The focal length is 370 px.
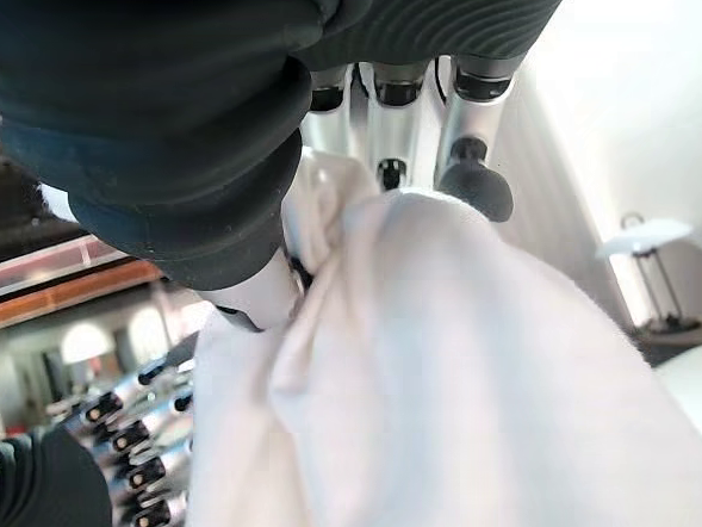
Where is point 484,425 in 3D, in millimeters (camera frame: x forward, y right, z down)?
(79, 28, 34)

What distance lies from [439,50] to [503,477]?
0.313ft

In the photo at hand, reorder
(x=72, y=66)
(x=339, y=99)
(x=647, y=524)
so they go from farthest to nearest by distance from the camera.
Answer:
(x=339, y=99) → (x=647, y=524) → (x=72, y=66)

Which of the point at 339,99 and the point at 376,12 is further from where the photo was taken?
the point at 339,99

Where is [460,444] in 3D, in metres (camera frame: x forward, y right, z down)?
(0.076, 0.022, 0.037)

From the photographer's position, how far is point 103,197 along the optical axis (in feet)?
0.167

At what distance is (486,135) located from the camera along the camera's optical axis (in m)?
0.141

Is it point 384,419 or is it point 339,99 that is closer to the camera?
point 384,419

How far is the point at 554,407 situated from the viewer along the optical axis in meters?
0.081

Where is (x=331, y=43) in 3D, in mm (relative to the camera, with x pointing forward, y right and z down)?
(82, -4, -47)

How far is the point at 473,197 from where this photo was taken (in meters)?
0.121

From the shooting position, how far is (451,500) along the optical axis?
0.235 feet

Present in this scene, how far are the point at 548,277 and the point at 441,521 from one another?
5.8 centimetres

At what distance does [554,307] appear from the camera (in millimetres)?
89

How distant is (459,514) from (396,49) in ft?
0.323

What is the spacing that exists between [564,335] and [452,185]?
59mm

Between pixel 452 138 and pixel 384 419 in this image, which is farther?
pixel 452 138

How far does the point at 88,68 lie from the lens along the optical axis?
3.9 cm

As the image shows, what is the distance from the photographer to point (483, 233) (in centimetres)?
9.3

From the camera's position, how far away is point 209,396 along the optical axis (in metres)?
0.092

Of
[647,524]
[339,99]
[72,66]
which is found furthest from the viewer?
[339,99]

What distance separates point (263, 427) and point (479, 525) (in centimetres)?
4.9
